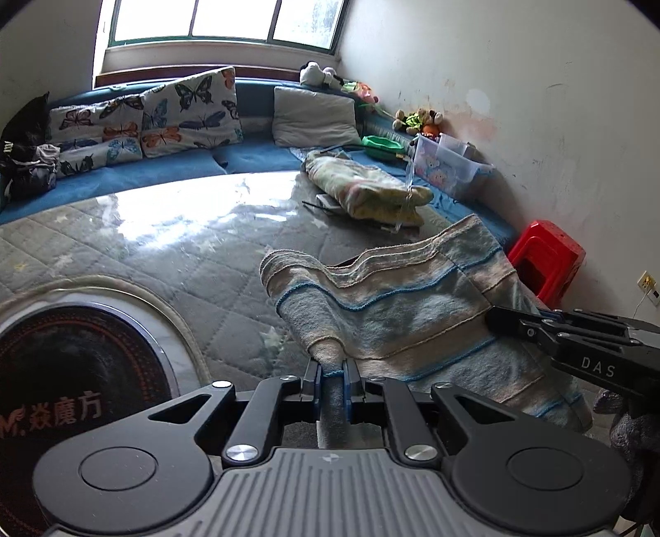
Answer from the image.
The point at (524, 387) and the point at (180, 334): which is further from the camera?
point at (180, 334)
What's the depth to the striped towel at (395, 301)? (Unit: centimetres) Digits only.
20.5
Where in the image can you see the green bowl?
(381, 147)
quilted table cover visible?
yes
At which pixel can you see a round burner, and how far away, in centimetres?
(74, 371), 17.3 cm
